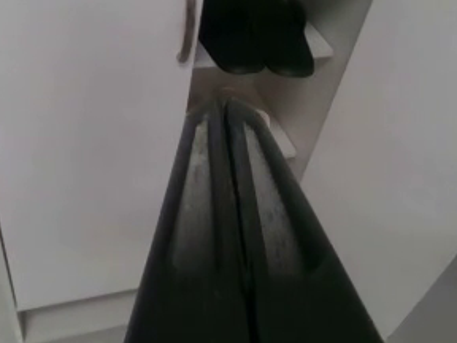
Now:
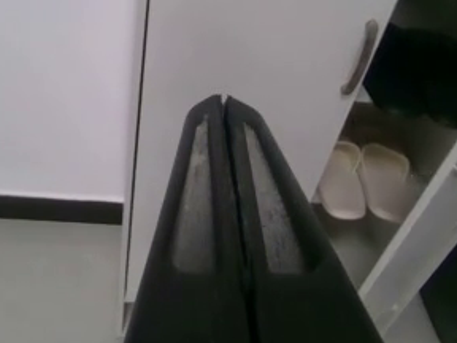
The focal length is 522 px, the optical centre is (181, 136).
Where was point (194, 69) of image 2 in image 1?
[21, 61]
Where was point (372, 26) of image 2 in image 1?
out of view
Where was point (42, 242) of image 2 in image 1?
out of view
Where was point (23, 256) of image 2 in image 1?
out of view
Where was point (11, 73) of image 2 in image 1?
out of view
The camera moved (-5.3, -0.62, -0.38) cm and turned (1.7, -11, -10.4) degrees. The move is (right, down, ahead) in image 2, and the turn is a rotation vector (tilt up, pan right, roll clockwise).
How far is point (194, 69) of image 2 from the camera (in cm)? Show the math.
Match in image 1: (21, 61)
Lens distortion: small
Without the rotation = (21, 61) rotated by (-1.7, 11, 10.4) degrees = (140, 61)
Disparity in x = 140 - 194 = -54 px
Pixels from centre = 140 - 181 = -41 px
Depth = (focal length * move right - pixels from centre * move ahead) / disparity = (522 * (-5.3) - (-41) * (-0.38)) / (-54) = (-2766.6 - 15.58) / (-54) = -2782.18 / (-54) = 51.5 cm
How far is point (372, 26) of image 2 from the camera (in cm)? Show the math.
Match in image 1: out of view, so can't triangulate
Depth ~ 49.0 cm
